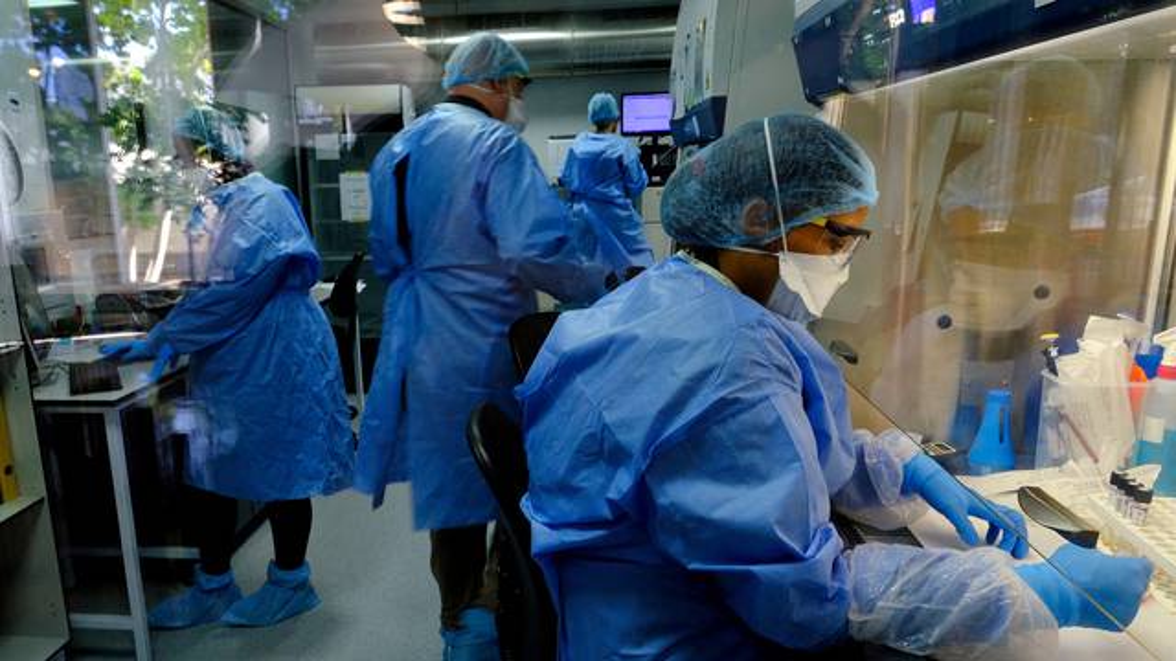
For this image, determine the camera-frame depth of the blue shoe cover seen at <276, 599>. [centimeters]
216.6 centimeters
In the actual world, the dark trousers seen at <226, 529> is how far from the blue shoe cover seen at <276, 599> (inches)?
8.8 inches
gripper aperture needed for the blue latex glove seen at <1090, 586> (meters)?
0.090 meters
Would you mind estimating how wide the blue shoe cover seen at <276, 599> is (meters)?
0.133 meters
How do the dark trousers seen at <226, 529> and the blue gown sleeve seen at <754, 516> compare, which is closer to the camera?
the blue gown sleeve
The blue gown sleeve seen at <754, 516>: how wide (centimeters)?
19.1 centimeters
